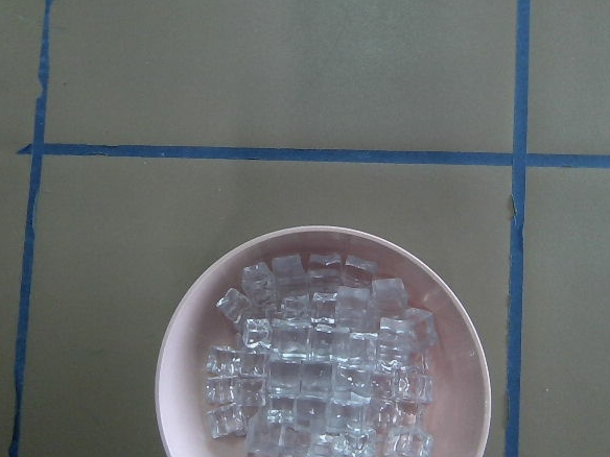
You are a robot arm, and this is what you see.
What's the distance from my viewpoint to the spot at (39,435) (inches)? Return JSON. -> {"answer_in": 16.1}
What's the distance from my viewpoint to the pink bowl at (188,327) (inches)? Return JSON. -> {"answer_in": 12.6}
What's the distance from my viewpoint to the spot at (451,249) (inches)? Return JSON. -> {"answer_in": 15.1}
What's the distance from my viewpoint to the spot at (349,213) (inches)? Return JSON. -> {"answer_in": 15.5}
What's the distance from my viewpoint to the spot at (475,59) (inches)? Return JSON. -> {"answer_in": 15.3}
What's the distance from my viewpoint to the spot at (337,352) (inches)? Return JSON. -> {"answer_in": 13.3}
